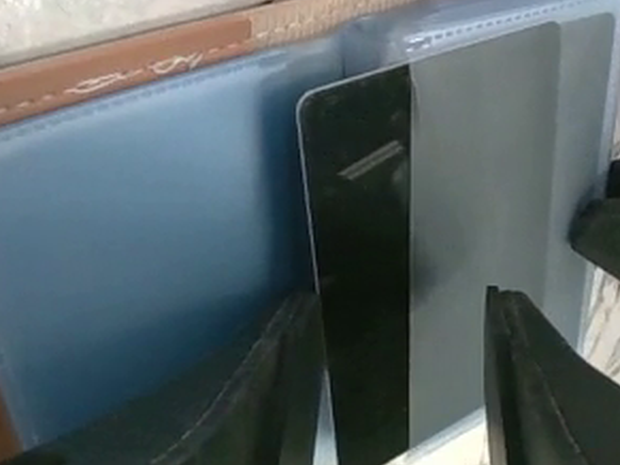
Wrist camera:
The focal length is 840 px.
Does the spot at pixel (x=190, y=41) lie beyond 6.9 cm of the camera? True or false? True
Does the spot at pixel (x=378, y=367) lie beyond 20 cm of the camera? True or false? False
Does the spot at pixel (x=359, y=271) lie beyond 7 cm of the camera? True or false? True
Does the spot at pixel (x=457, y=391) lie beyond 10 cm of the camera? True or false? True
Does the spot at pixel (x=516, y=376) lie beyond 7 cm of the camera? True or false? True
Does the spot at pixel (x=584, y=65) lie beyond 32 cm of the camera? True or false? False
